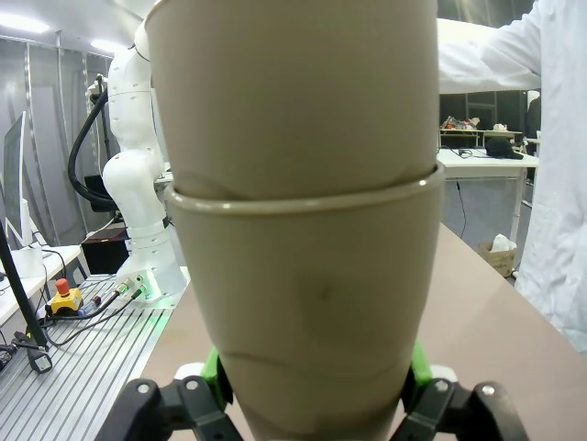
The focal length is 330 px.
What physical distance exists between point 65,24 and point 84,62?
91.2 cm

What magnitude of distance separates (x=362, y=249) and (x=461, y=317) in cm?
47.1

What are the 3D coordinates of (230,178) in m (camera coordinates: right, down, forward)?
(-0.012, -0.010, 0.062)

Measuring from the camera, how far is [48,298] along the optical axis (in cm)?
81.0

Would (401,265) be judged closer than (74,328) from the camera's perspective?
Yes

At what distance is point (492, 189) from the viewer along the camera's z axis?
2896mm

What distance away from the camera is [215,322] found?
0.270 feet

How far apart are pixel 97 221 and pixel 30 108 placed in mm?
1909

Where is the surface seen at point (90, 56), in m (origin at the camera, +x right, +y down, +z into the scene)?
(-2.899, -2.459, 3.575)

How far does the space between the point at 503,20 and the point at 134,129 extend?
6723mm

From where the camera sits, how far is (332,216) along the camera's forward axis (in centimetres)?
6.1

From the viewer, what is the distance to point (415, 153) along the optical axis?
63 millimetres

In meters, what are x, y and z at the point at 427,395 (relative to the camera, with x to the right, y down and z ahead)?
(0.040, 0.049, 0.084)

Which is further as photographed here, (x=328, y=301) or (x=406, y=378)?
(x=406, y=378)

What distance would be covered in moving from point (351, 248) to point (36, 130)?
3.981m

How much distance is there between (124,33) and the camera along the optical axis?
11.160ft

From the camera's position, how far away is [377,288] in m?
0.070

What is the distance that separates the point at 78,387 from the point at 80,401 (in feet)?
0.146

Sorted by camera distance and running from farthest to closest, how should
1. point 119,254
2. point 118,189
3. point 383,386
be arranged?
point 119,254
point 118,189
point 383,386

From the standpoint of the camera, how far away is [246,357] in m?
0.083

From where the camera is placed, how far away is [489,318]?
433 millimetres

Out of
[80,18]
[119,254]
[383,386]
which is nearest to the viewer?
[383,386]

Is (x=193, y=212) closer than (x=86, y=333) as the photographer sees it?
Yes
